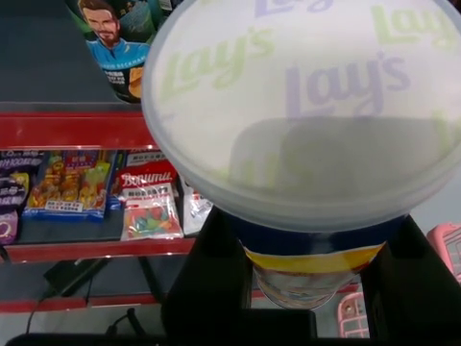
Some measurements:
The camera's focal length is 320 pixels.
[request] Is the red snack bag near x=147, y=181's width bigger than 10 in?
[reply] No
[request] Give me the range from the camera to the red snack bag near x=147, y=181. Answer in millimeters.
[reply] 693
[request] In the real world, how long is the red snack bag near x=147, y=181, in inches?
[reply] 6.4
